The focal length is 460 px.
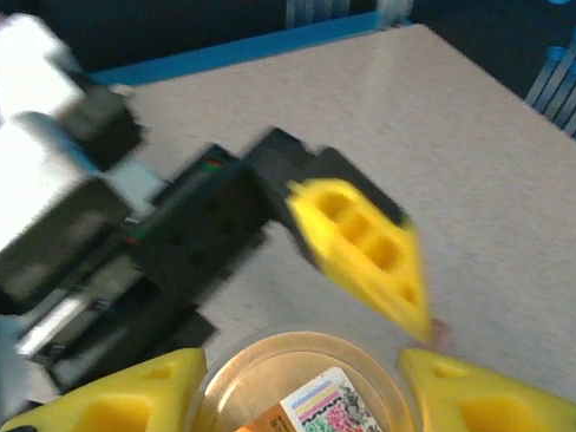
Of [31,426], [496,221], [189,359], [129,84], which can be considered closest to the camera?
[31,426]

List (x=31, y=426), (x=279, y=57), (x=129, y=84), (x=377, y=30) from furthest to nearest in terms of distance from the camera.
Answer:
(x=377, y=30) → (x=279, y=57) → (x=129, y=84) → (x=31, y=426)

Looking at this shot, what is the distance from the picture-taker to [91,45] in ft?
2.15

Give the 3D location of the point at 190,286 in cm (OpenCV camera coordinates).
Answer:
(-3.7, 2.7, 17.8)

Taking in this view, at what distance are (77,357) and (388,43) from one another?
2.407 feet

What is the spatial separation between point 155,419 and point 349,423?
31 millimetres

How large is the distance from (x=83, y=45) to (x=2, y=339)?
1.386 ft

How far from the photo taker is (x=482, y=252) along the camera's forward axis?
497mm

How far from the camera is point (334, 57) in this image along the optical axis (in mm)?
727

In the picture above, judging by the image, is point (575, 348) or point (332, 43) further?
point (332, 43)

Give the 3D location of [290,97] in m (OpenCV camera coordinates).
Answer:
(0.004, -0.169, 0.655)

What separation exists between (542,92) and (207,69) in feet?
1.63

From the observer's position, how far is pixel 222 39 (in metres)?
0.75

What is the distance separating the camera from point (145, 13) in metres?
0.66

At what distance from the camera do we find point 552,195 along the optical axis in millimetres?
556

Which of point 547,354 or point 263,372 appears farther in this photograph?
point 547,354

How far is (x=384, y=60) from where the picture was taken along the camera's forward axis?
730 millimetres

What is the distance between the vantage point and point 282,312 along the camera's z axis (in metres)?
0.44

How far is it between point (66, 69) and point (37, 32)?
1.4cm

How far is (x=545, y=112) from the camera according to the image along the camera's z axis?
2.144 ft

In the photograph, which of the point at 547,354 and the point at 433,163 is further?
the point at 433,163

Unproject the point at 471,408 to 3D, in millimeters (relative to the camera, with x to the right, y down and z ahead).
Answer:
(28, 29, 70)
